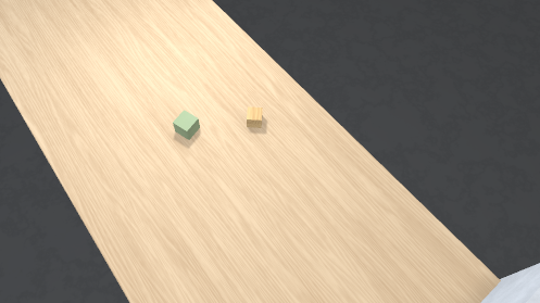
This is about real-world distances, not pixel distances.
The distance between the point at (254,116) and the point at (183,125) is 18 cm.
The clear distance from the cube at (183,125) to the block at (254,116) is 12 cm.
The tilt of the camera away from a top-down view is 27 degrees.
